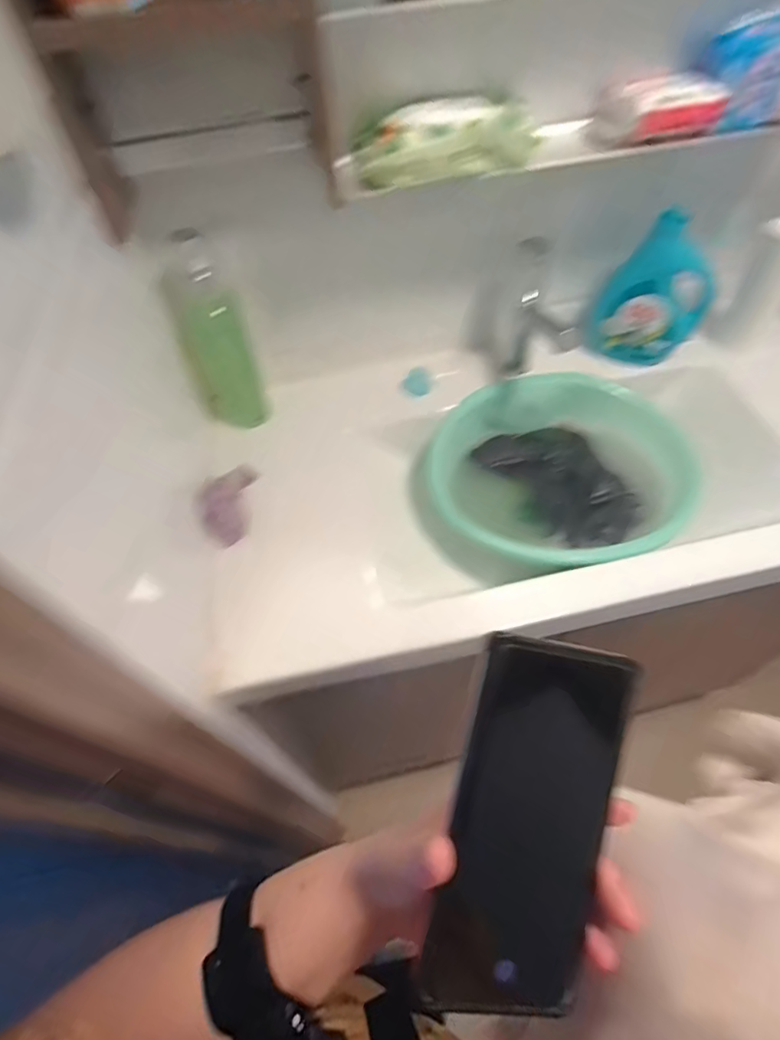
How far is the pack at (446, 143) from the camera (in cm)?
56.3
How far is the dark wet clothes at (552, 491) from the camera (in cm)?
81.5
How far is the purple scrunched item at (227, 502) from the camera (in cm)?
69.1
